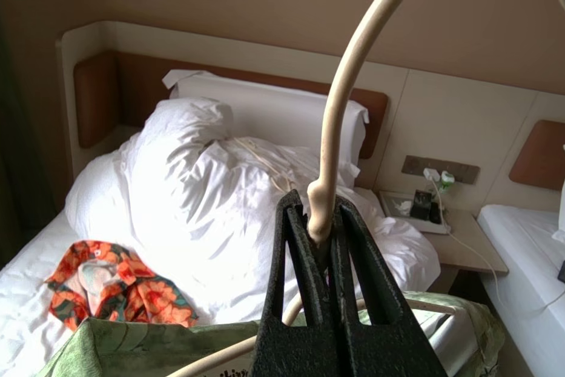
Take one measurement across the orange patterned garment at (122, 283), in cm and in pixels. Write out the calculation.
Physical span ≈ 33.7 cm
Edge pixels: (48, 286), (172, 282)
Apparent span = √((172 − 48)² + (286 − 282)²) = 124 px
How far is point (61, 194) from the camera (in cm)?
195.2
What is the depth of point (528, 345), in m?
1.401
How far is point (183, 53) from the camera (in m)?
1.474
